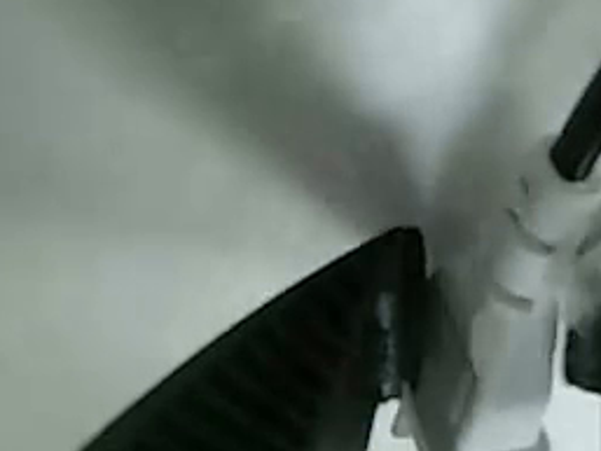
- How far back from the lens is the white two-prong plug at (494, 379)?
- Around 11.4 cm
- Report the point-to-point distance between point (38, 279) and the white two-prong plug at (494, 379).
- Around 5.8 cm
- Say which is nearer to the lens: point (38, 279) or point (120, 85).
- Point (120, 85)
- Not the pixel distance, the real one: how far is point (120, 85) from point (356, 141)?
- Around 2.5 cm
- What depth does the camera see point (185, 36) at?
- Around 10.6 cm
